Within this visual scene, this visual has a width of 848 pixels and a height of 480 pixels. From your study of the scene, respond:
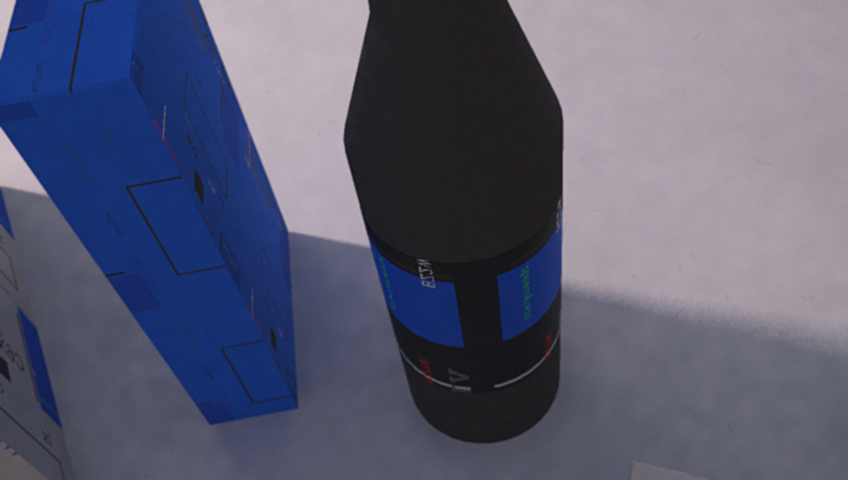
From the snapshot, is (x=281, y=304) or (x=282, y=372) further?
(x=281, y=304)

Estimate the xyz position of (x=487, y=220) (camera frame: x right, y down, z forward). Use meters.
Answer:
(0.016, -0.005, 0.220)

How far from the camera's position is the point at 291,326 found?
1.179ft

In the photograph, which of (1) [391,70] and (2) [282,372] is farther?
(2) [282,372]

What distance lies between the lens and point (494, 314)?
0.254m

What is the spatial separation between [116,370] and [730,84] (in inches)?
12.48

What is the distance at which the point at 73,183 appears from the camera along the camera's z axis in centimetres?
22.9

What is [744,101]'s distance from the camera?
41.6 cm

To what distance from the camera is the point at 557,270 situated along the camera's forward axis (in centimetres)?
26.7

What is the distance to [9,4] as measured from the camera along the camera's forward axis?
54.2 cm

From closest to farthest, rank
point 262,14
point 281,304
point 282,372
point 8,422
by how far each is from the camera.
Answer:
point 8,422, point 282,372, point 281,304, point 262,14

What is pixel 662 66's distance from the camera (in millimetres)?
438

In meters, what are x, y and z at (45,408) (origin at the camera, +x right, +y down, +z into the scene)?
(-0.149, 0.066, 0.338)

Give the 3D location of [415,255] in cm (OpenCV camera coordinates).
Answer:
(-0.2, 0.4, 23.5)

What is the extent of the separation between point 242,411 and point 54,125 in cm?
15.7

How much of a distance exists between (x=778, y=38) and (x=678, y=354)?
0.199 meters

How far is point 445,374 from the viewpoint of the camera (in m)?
0.285

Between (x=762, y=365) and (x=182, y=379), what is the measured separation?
0.218m

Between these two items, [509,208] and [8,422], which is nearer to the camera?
[509,208]

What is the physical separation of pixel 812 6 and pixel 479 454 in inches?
11.98

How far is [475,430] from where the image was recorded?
0.314 meters

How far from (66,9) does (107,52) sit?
2.5 centimetres

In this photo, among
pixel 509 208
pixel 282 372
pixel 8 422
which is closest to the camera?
pixel 509 208
